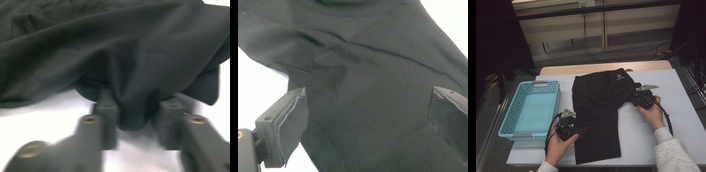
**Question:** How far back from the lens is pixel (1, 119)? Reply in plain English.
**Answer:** Pixel (1, 119) sits 9.3 cm from the camera.

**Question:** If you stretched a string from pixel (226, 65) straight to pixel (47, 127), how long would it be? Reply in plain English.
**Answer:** Measured point to point, pixel (226, 65) and pixel (47, 127) are 15.2 cm apart.

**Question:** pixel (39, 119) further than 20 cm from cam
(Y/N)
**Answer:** N

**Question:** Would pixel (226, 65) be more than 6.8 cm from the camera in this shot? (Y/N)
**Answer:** Y

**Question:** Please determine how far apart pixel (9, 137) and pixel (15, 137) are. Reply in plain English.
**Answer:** Pixel (9, 137) and pixel (15, 137) are 1.0 cm apart.

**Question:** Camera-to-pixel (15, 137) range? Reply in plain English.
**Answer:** In this image, the depth of pixel (15, 137) is roughly 9.8 cm.

